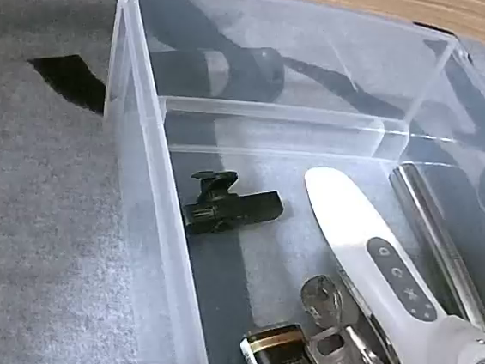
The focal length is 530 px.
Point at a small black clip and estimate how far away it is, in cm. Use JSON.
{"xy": [217, 210], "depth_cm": 20.3}
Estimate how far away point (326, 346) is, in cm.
17.8
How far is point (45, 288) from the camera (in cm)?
18.2
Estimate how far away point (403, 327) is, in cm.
17.8
